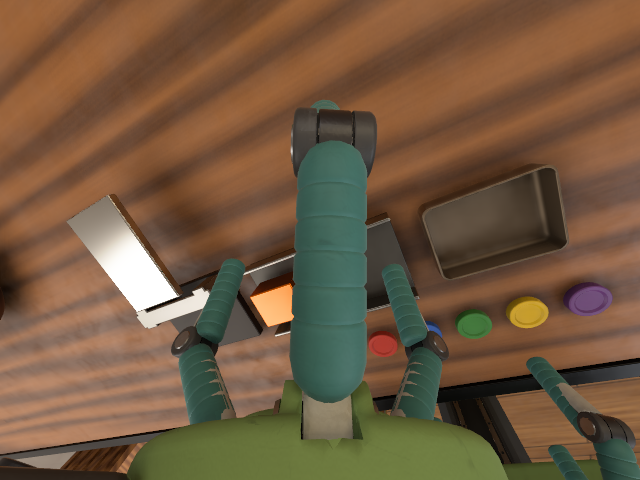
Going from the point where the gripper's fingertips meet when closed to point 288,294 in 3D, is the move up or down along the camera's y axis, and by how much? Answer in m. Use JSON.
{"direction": "down", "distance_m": 0.070}

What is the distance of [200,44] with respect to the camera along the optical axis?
0.246 metres

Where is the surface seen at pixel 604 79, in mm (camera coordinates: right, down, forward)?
(248, -140, 204)

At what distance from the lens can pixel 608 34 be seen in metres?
0.194

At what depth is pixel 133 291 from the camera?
11.97 inches

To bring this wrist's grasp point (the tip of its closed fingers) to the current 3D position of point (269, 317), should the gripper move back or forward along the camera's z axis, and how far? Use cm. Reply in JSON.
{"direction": "forward", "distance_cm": 16.6}

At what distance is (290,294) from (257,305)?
4.9 cm

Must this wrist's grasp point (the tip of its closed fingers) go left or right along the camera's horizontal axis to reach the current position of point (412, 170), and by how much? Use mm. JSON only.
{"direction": "right", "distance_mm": 103}

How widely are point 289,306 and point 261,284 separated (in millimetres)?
53

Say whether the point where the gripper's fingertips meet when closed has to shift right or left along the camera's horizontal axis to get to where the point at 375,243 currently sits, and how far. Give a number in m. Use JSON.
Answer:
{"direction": "right", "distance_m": 0.068}

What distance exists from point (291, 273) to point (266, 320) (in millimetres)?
68

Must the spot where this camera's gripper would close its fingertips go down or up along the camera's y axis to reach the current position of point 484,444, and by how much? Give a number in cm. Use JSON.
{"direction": "down", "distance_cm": 4.2}

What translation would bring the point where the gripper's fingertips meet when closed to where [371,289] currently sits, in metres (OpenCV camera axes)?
(0.068, 0.068, 0.170)

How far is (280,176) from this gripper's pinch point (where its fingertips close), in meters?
0.173

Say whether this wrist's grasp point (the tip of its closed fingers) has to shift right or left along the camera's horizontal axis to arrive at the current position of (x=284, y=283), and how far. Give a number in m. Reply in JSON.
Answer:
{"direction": "left", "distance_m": 0.041}

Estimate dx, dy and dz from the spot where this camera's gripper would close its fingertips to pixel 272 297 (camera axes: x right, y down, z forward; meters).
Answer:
(-0.056, 0.075, 0.154)

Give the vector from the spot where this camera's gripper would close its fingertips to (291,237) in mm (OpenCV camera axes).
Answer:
(-36, 1, 177)

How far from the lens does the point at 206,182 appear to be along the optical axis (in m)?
0.300

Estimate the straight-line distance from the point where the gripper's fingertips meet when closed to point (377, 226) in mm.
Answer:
156

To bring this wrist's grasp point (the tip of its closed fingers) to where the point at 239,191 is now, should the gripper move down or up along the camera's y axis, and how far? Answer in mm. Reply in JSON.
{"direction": "up", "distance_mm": 57}
